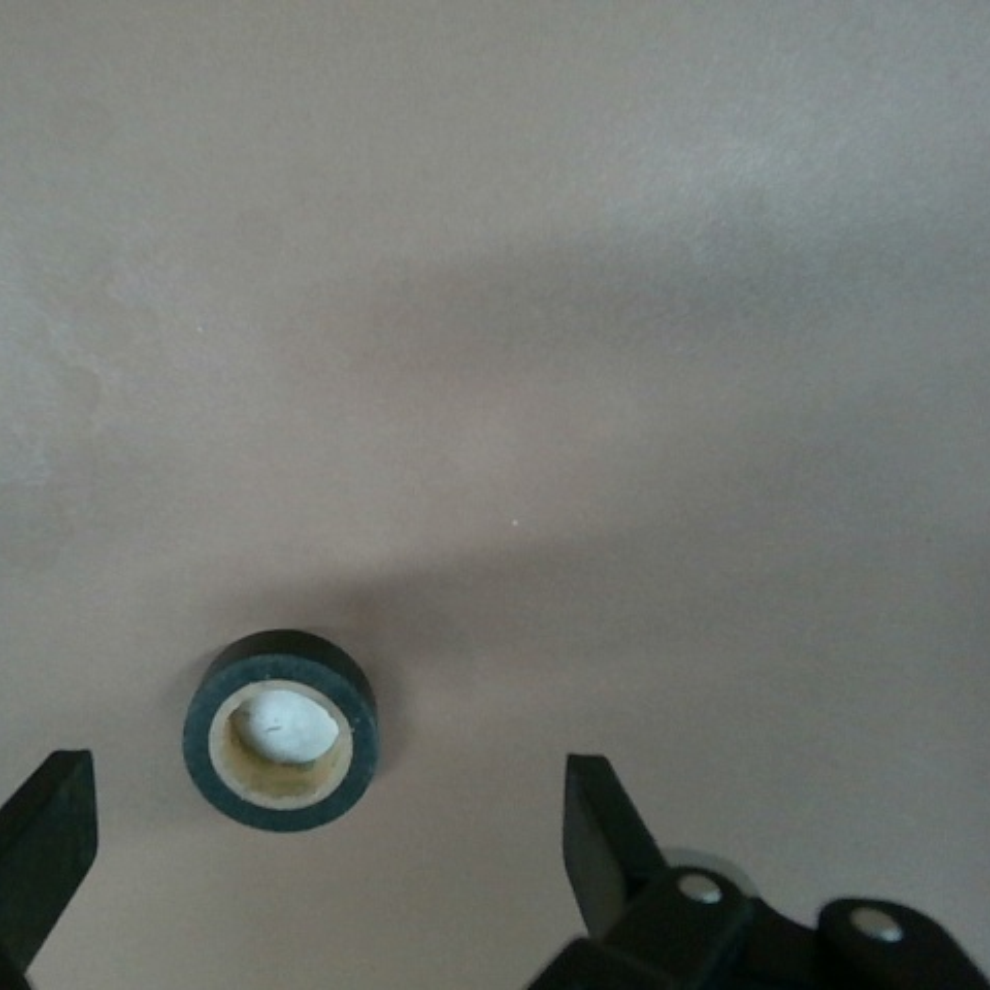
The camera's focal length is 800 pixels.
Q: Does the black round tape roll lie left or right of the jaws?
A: From what I can see, left.
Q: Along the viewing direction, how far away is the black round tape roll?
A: Roughly 0.234 metres.
